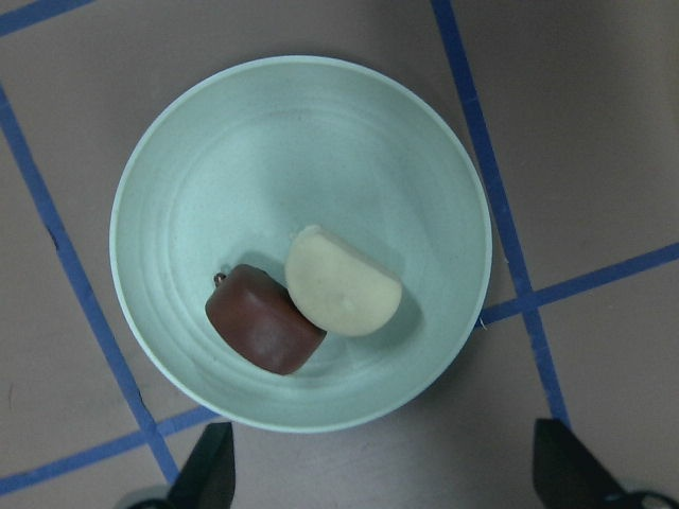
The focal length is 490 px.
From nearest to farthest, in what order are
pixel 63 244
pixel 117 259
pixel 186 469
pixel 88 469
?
pixel 186 469
pixel 117 259
pixel 63 244
pixel 88 469

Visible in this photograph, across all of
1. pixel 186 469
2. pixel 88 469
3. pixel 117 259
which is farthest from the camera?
pixel 88 469

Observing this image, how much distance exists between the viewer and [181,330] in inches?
10.99

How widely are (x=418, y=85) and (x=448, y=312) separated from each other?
0.127 metres

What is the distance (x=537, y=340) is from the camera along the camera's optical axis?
29.6cm

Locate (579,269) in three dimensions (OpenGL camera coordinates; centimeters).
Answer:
(13.9, -1.0, -28.9)

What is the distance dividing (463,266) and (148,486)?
0.237 metres

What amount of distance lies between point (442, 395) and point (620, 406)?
112 millimetres

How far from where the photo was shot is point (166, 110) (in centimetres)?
24.5

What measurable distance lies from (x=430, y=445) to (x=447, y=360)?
7.2cm

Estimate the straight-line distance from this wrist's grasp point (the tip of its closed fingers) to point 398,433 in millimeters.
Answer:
155

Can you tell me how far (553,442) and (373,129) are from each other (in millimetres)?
184

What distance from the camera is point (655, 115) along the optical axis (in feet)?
0.898

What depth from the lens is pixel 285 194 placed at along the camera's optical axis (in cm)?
27.4

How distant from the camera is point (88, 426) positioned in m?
0.299

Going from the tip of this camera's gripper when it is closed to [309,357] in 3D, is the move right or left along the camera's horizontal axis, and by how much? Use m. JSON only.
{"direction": "left", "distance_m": 0.031}

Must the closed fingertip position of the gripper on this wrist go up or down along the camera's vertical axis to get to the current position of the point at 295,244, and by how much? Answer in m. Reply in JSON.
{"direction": "up", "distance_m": 0.063}

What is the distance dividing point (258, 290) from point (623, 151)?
217 millimetres

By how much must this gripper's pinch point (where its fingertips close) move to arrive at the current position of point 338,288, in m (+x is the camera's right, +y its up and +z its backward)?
(-0.014, 0.041, -0.084)

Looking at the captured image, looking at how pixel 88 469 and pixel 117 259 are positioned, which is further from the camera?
pixel 88 469

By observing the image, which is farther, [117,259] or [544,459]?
[117,259]

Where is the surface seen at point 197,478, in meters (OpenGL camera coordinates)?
(-0.034, -0.053, -0.114)

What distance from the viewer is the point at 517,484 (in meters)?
0.313

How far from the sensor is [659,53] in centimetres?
26.8

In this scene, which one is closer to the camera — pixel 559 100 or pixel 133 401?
pixel 559 100

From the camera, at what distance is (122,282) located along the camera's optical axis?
0.849 ft

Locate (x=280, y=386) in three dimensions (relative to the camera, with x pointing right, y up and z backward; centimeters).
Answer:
(-3.7, -7.8, -28.9)
